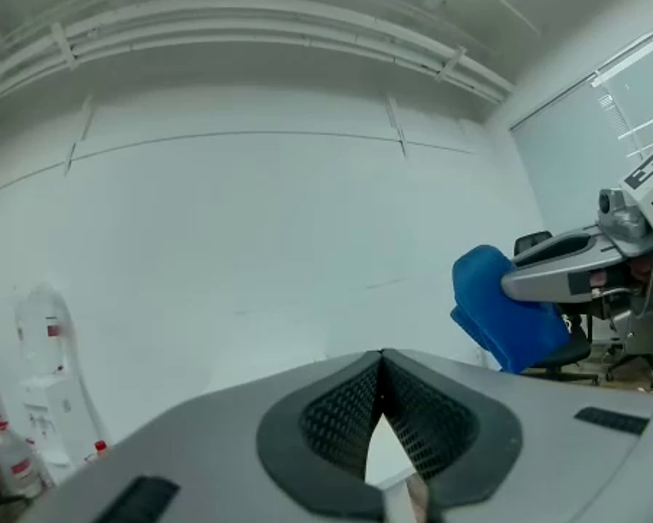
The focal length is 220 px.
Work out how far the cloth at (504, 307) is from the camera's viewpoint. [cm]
14.6 cm.
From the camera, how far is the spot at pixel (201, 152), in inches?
48.2 in.
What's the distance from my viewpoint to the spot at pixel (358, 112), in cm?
152.2 cm.
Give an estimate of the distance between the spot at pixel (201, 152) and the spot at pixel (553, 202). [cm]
299.1 cm.
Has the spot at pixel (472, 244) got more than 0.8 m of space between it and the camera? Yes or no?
Yes.
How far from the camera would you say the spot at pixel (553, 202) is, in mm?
1379 mm.
